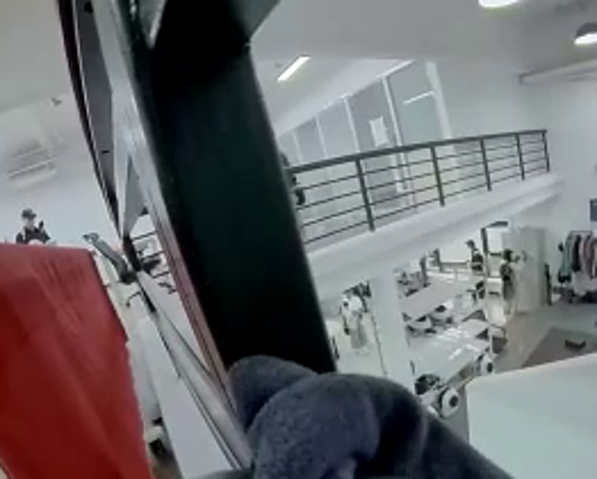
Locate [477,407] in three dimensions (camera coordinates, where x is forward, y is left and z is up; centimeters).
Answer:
(182.3, -113.4, -102.2)

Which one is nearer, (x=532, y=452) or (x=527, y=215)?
(x=532, y=452)

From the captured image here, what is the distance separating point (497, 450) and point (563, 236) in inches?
230.87

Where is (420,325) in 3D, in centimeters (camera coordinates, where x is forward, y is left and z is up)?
(423.4, -160.7, -109.2)

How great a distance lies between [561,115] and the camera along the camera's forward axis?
17.579 feet

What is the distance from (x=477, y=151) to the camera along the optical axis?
463.3 cm

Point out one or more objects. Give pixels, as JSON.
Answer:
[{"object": "cloth", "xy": [324, 441]}, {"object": "black post", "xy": [222, 183]}]

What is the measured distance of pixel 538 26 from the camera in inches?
191.20

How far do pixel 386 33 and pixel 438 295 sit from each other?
133.54 inches

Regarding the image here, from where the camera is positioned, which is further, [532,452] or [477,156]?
[477,156]

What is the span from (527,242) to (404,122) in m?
3.738

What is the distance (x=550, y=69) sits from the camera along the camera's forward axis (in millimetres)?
5089

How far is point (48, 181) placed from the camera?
243.67 inches

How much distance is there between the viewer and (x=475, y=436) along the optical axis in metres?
1.866

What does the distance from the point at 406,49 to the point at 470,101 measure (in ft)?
4.972

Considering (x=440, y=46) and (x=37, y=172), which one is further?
(x=37, y=172)

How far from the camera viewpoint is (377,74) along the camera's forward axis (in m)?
5.308

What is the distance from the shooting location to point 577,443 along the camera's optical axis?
123.3 cm
